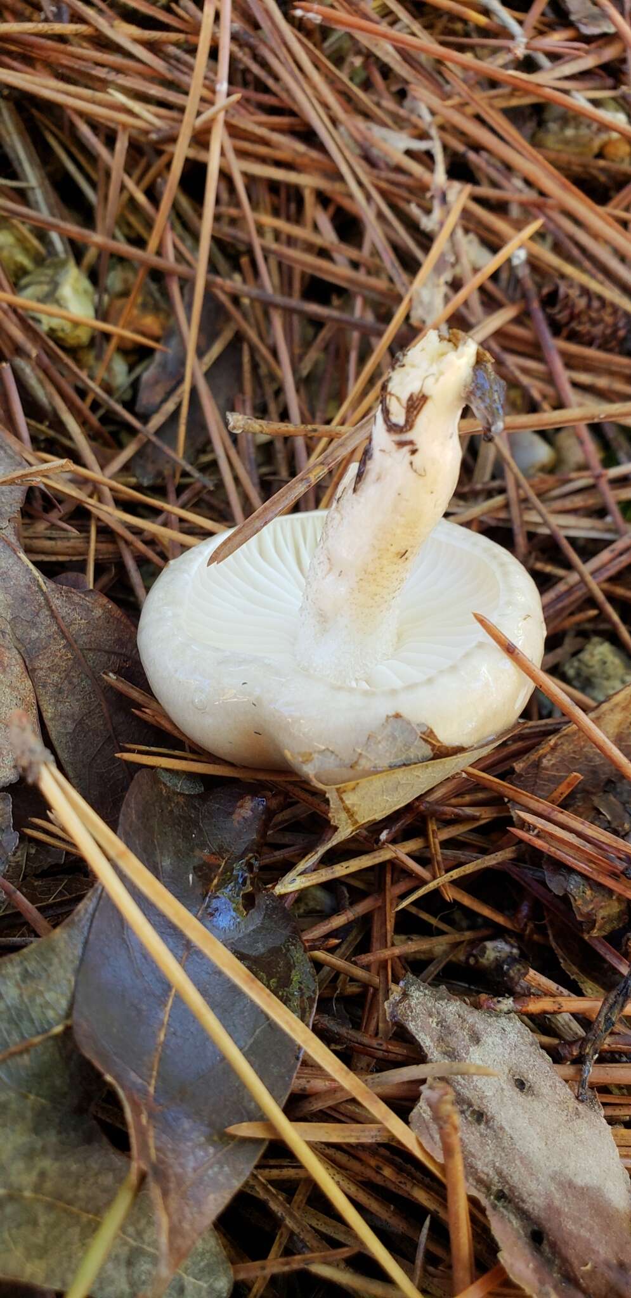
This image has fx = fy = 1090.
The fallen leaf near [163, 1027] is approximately 27 mm in width.
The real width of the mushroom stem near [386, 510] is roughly 13 mm.
